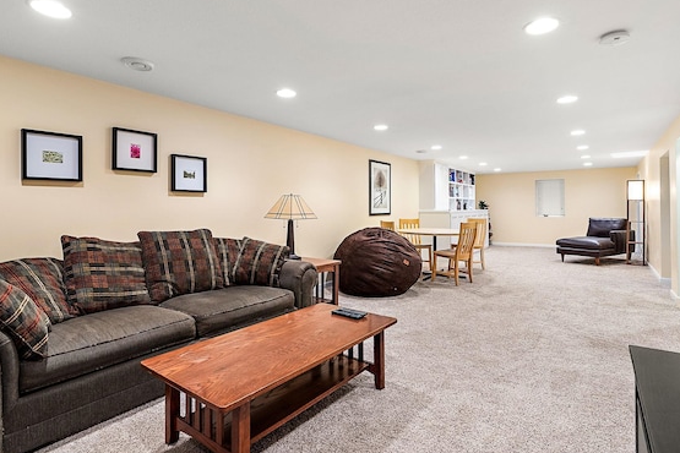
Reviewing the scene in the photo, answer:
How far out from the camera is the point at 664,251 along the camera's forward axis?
5.45 meters

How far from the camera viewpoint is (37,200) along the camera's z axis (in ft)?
8.98

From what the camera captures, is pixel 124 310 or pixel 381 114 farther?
pixel 381 114

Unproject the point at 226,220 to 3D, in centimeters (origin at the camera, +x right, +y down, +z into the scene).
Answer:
(-122, -6, 406)

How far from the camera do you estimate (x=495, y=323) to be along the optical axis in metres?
3.73

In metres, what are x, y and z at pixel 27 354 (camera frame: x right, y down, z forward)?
(-1.44, 0.59, 1.79)

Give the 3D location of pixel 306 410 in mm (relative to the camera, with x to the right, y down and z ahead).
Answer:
(-187, 1045, 2188)

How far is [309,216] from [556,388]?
3.39 metres

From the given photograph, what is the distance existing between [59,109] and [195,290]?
5.57 feet

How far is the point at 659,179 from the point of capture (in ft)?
18.0

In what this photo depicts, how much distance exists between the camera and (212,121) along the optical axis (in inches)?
154

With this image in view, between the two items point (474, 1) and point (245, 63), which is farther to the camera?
point (245, 63)

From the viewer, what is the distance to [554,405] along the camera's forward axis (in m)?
2.18

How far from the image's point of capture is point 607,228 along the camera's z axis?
8223 mm

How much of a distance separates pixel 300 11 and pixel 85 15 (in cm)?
117

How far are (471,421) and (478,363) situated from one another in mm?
830

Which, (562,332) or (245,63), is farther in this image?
(562,332)

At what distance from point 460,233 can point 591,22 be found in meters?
3.63

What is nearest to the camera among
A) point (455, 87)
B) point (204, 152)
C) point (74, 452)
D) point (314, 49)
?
point (74, 452)

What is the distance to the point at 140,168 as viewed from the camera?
3.30 meters

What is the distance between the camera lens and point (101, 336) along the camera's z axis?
2.09m

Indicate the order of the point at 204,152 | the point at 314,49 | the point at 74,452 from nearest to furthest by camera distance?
the point at 74,452 < the point at 314,49 < the point at 204,152

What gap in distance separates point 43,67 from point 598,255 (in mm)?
8755
